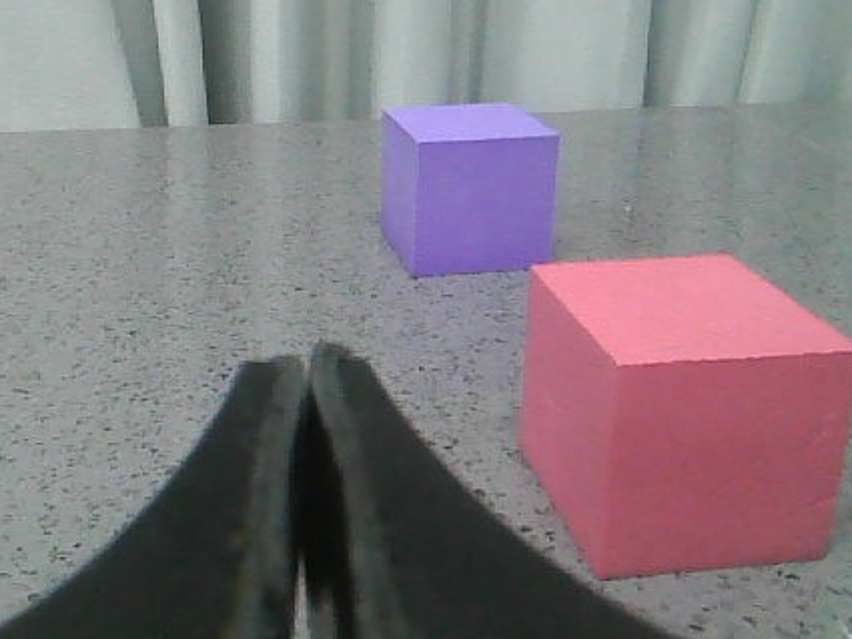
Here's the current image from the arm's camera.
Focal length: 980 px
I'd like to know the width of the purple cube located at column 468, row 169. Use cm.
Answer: 7.6 centimetres.
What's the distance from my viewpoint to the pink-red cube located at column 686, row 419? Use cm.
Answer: 22.9 centimetres.
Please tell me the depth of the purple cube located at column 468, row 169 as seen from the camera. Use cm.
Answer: 40.1 centimetres.
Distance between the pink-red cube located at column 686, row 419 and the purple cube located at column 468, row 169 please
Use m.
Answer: 0.184 metres.
